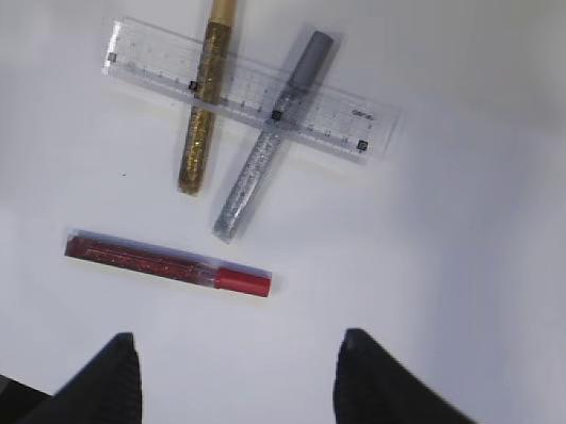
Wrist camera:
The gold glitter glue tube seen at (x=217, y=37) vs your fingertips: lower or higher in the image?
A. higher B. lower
A. higher
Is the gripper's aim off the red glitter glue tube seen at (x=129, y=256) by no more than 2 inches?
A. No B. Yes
A. No
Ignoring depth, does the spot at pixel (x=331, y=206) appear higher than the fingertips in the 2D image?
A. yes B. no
A. yes
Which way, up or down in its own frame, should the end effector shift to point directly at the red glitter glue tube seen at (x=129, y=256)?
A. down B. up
A. down
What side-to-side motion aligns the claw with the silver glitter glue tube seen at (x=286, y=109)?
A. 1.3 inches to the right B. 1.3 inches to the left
A. 1.3 inches to the right
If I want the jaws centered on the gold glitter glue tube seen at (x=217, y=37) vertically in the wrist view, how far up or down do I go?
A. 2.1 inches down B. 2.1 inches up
B. 2.1 inches up
